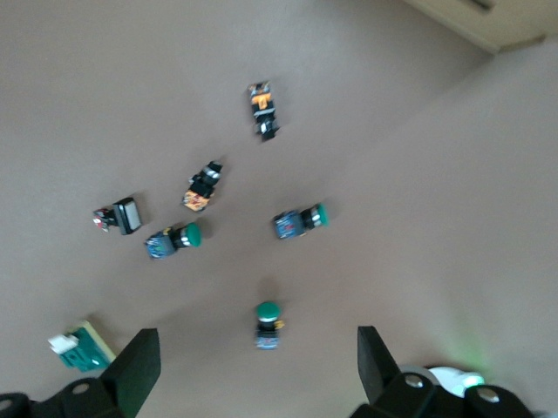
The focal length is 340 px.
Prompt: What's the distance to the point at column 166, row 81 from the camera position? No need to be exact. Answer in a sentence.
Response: In this image, the depth of the point at column 166, row 81 is roughly 18 in.

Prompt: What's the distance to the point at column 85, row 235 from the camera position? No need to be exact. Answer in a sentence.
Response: In this image, the depth of the point at column 85, row 235 is roughly 21 in.

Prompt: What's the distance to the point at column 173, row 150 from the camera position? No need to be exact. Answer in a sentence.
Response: In this image, the depth of the point at column 173, row 150 is roughly 20 in.

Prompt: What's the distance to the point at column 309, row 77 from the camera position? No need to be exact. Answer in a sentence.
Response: In this image, the depth of the point at column 309, row 77 is roughly 19 in.

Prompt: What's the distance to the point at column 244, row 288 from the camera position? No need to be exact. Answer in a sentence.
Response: In this image, the depth of the point at column 244, row 288 is roughly 22 in.

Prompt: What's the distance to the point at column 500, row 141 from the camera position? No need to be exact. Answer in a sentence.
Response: In this image, the depth of the point at column 500, row 141 is roughly 20 in.

